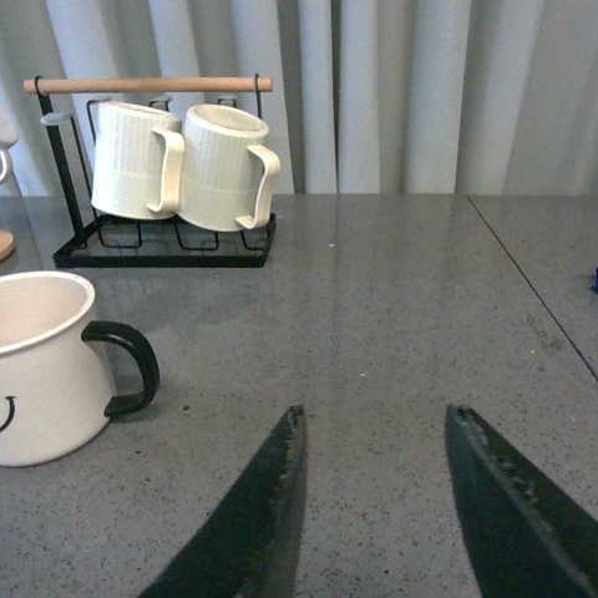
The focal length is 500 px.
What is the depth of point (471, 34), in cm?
65.0
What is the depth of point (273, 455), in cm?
8.3
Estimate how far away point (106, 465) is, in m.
0.293
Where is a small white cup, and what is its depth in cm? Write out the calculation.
Location: (138, 140)
Edges: (130, 217), (143, 108)
Size in pixels = sqrt((143 - 130)^2 + (217 - 108)^2) = 110 px
Physical size: about 10.0 cm
Depth = focal length * physical size / size in pixels = 500 * 10.0 / 110 = 45.5 cm
